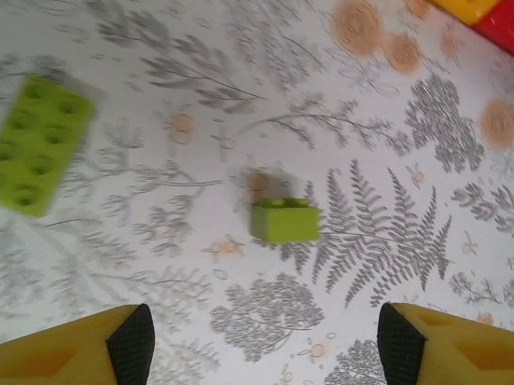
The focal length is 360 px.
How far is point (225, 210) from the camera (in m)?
0.223
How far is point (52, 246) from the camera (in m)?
0.194
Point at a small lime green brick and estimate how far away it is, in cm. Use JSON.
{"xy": [284, 220], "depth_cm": 20.1}
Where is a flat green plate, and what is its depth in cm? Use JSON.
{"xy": [32, 145], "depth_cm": 17.2}
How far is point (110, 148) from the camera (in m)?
0.202
